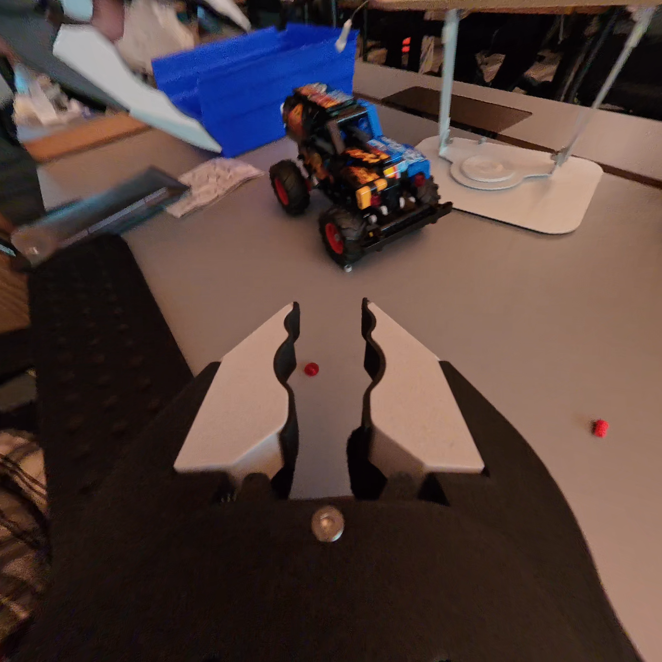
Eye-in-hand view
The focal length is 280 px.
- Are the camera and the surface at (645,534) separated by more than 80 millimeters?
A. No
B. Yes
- B
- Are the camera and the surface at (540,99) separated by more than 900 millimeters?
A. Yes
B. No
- B
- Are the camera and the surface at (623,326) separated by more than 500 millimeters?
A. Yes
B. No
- B
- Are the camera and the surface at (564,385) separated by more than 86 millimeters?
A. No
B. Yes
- B
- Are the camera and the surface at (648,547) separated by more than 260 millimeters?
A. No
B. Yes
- A
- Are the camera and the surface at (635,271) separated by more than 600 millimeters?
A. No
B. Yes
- A
